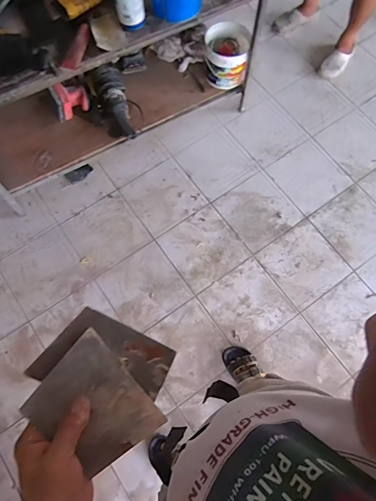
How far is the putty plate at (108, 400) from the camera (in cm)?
38.0
